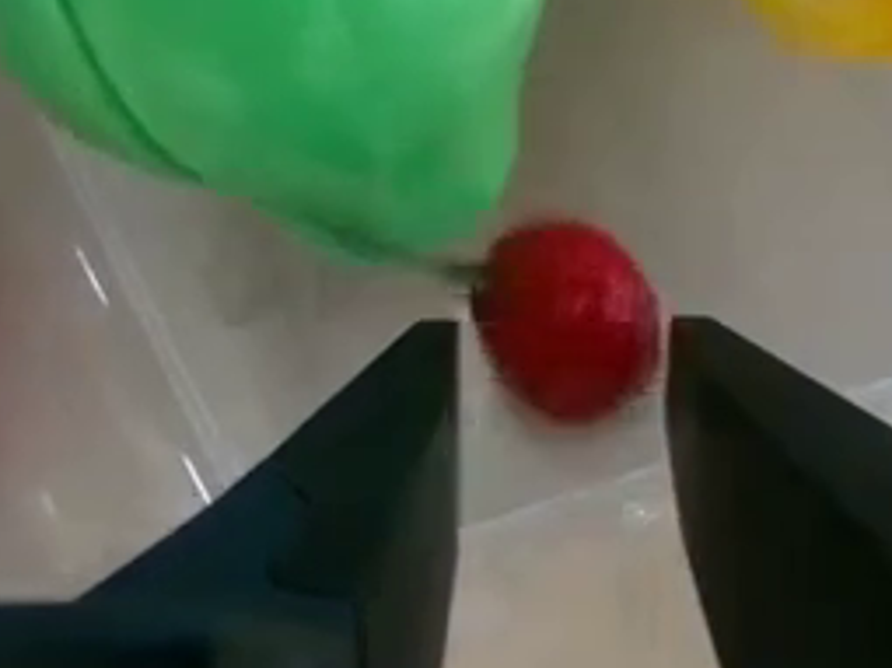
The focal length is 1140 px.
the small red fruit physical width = 18 mm
